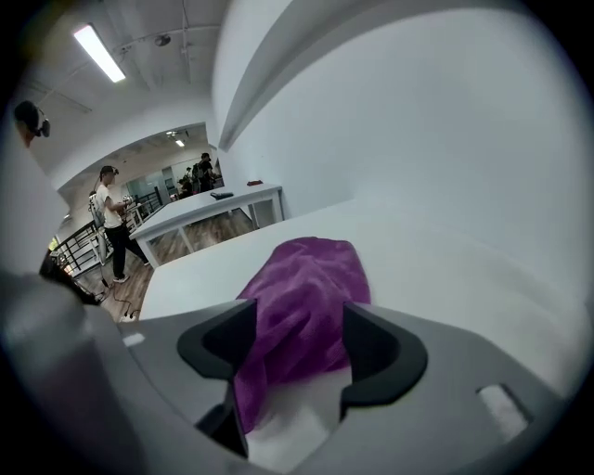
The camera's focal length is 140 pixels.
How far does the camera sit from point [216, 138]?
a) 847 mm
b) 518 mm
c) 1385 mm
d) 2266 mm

d

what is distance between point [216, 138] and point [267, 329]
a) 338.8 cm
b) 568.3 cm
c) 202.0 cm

a

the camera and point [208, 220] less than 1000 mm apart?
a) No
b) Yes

a

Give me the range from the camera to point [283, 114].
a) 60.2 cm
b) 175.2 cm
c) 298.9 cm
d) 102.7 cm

a

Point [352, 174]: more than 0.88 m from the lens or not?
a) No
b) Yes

a

